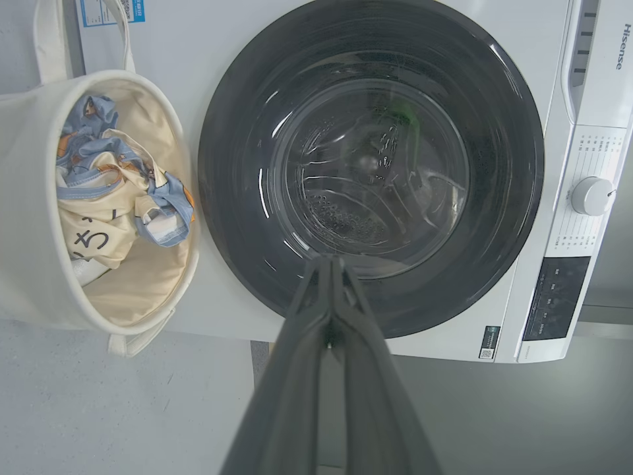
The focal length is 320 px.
| depth reading for the control panel near (554, 297) | 18.9 inches. |
| sensor-to-spot at (279, 248) distance | 20.6 inches. |
| distance camera to the sticker near (490, 334) | 20.5 inches. |
| Distance (the control panel near (554, 297), the sticker near (490, 334)) | 4.5 inches. |
| the spot at (268, 73) camera depth | 17.1 inches. |
| the spot at (160, 363) to the spot at (279, 248) straight line | 20.1 inches. |
| the spot at (160, 363) observed depth | 31.6 inches. |
